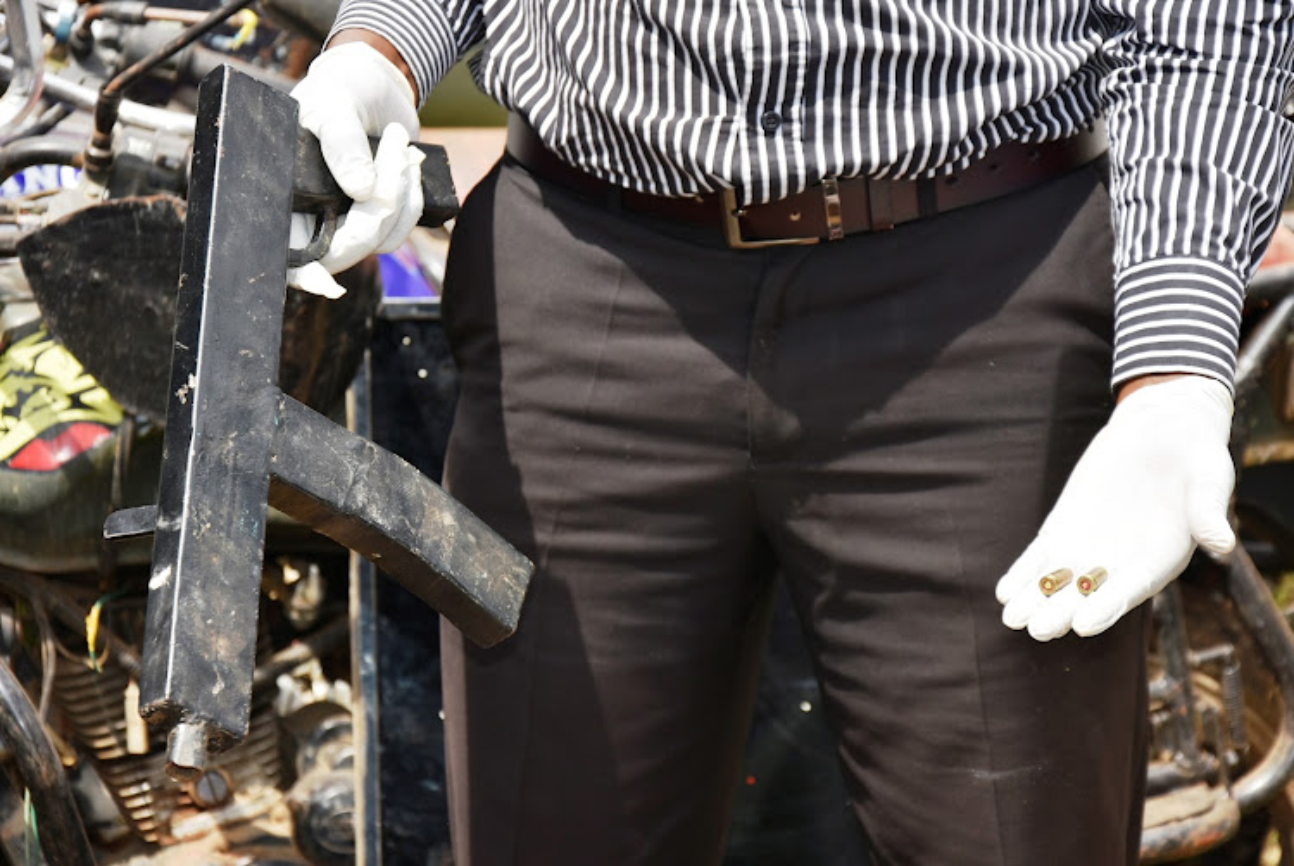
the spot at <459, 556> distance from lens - 1.2 meters.
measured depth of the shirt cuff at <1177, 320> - 1.2 meters.
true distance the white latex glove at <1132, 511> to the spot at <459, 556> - 0.4 meters.
